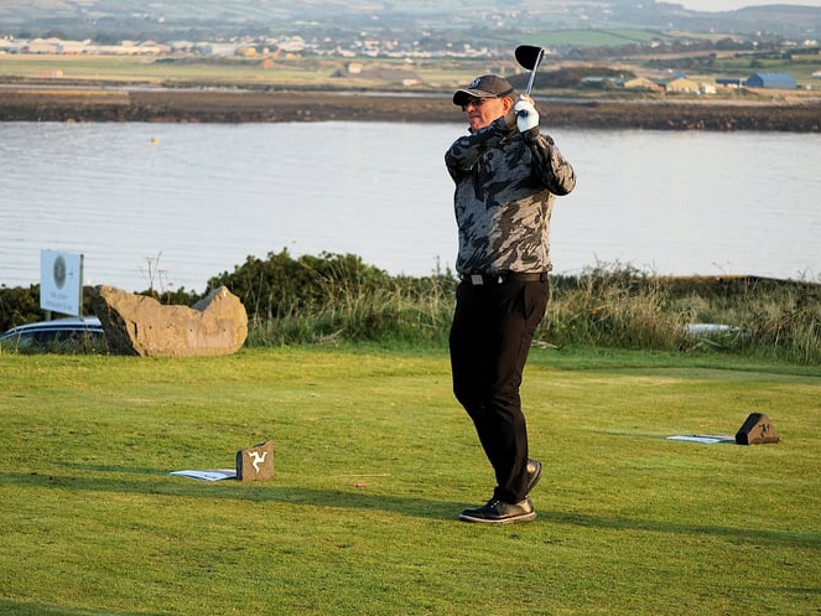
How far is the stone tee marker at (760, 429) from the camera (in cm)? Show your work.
Edges: (734, 436), (779, 436)
True size across the view ≈ 32.2 cm
Size in pixels = 779 − 734 = 45 px
Focal length ≈ 1560 px
Distance = focal length × true size / size in pixels = 1560 × 32.2 / 45 = 1116.3 cm
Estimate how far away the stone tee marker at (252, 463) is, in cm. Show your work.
Edges: (264, 442), (264, 480)
True size across the view ≈ 22.6 cm
Size in pixels = 480 − 442 = 38 px
Distance = focal length × true size / size in pixels = 1560 × 22.6 / 38 = 927.8 cm
